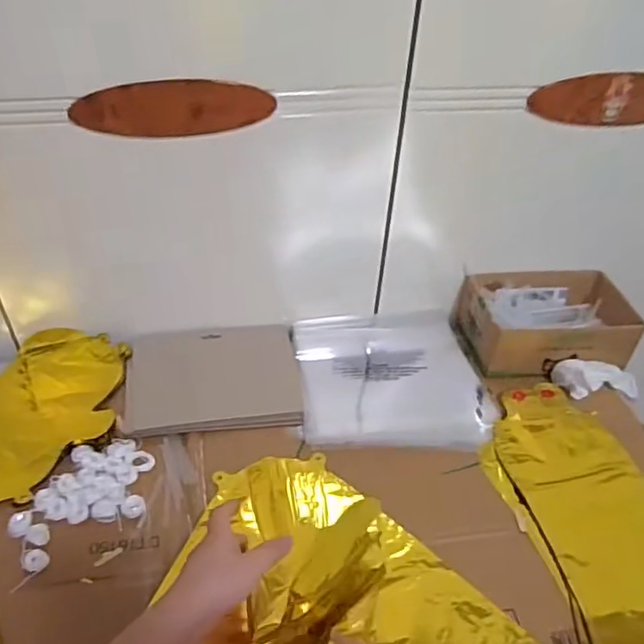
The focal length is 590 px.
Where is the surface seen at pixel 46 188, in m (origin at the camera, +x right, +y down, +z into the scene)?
(-0.278, -0.127, 0.619)

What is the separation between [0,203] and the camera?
2.047 feet

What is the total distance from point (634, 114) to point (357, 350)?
0.395 meters

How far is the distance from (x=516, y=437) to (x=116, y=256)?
0.479 m

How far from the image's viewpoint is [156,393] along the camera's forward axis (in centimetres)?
67.0

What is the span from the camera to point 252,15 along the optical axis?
2.162ft

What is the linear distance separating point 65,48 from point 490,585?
705 millimetres

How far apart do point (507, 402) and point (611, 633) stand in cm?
27.3

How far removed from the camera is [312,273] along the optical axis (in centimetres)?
75.4

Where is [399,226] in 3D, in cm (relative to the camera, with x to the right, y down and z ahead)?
(9.1, -10.6, 74.2)

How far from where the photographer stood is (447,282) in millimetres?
796

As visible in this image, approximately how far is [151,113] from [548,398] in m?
0.523

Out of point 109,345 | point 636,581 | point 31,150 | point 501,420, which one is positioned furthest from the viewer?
point 109,345

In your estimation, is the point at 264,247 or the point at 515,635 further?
the point at 264,247

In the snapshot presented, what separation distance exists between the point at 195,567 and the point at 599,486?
42.7 cm

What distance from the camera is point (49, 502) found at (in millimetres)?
536

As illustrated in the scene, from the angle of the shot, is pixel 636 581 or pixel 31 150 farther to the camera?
pixel 31 150

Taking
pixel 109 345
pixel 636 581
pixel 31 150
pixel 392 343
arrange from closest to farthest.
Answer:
pixel 636 581 < pixel 31 150 < pixel 109 345 < pixel 392 343

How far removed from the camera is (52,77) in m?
0.599

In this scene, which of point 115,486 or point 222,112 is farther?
point 222,112

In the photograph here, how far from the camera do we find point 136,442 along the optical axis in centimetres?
60.6

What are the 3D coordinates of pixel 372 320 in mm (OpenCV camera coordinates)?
(66, 5, 806)

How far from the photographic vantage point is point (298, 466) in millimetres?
591
